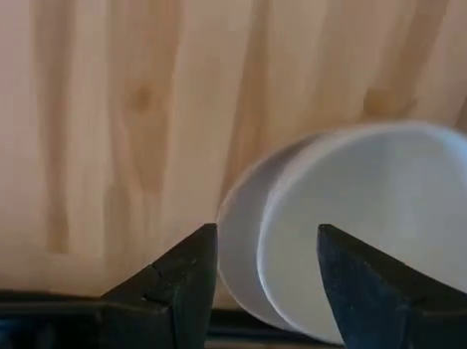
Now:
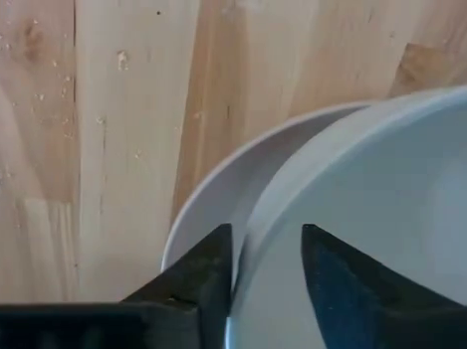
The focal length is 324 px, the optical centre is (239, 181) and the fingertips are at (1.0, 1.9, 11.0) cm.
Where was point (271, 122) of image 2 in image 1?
[284, 139]
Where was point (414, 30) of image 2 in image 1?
[372, 79]
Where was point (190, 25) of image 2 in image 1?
[236, 85]
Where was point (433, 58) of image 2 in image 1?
[386, 96]
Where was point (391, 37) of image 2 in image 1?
[357, 82]
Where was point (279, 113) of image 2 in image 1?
[289, 133]
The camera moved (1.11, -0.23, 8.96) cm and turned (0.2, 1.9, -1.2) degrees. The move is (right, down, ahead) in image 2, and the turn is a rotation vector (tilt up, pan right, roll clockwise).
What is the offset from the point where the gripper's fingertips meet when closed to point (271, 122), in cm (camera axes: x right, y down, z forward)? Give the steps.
Same point in image 1: (284, 139)
Lens distortion: small
Without the rotation = (284, 139) rotated by (-0.2, -1.9, 1.2) degrees = (274, 141)
Shift in y = 141 − 122 = 19 px
Pixels from centre = 141 − 181 = -40 px
Depth = (focal length × move down − pixels from centre × move ahead) / shift = (324 × (-0.23) − (-40) × 8.96) / 19 = (-74.52 − (-358.4)) / 19 = 283.88 / 19 = 14.9 cm
Right of the camera = (x − centre x) × depth / focal length = (271 − 239) × 14.9 / 324 = 1.5 cm
Down from the camera = (y − centre y) × depth / focal length = (122 − 181) × 14.9 / 324 = -2.7 cm
Offset = (right, down, depth) − fingertips = (1.5, -2.7, 14.9) − (1.0, 1.9, 11.0) = (0.5, -4.6, 3.9) cm
Between the fingers? no
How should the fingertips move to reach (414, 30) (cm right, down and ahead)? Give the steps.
Same point in image 1: (372, 79)
Lens distortion: small
Without the rotation = (372, 79) rotated by (-0.2, -1.9, 1.2) degrees = (362, 84)
Shift in y = 84 − 30 = 54 px
Pixels from centre = 84 − 181 = -97 px
Depth = (focal length × move down − pixels from centre × move ahead) / shift = (324 × (-0.23) − (-97) × 8.96) / 54 = (-74.52 − (-869.12)) / 54 = 794.6 / 54 = 14.7 cm
Right of the camera ≈ 8.1 cm
Down from the camera ≈ -7.0 cm
Offset = (right, down, depth) − fingertips = (8.1, -7.0, 14.7) − (1.0, 1.9, 11.0) = (7.1, -8.9, 3.7) cm
Between the fingers? no
